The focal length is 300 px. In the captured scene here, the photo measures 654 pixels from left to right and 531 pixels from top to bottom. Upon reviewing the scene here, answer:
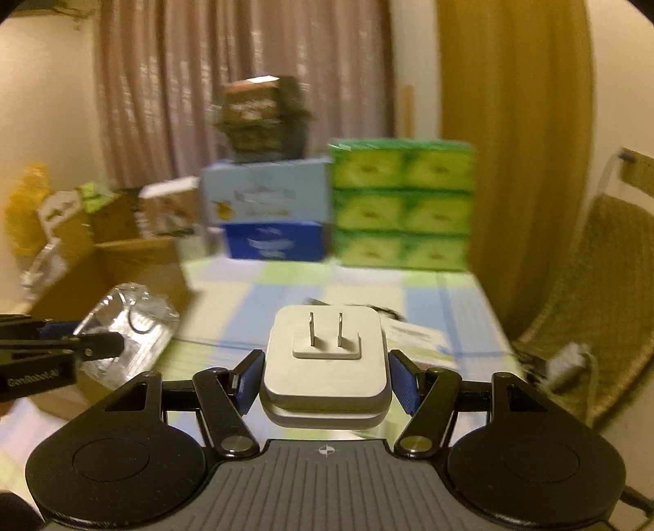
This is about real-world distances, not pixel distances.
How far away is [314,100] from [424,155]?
3.625 feet

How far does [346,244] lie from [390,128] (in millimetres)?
1066

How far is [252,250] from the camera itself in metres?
0.670

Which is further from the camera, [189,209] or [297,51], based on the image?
[297,51]

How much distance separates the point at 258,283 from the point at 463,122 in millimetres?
618

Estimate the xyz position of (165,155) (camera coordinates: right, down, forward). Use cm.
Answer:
(-92.5, -73.6, 148.0)

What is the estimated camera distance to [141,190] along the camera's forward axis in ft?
4.845

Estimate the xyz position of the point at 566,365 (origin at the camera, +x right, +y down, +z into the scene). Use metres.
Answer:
(0.612, 0.211, 0.579)

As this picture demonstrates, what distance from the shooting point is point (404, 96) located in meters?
0.937

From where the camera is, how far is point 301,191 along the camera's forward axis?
0.578m

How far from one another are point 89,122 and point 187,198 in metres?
1.778

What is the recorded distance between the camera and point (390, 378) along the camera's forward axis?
0.380ft

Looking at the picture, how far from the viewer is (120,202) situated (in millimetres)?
1218

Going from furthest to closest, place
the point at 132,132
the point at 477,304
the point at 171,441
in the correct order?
the point at 132,132 > the point at 477,304 > the point at 171,441

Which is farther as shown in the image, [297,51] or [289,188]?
[297,51]

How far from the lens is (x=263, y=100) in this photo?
1.621 feet

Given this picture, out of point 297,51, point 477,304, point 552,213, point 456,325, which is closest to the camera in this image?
point 456,325

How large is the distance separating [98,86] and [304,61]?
4.549ft

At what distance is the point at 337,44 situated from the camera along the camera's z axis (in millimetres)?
1172

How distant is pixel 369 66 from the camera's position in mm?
1190

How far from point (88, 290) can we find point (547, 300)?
1310mm

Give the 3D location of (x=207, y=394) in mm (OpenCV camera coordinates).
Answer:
(-33, 32, 78)
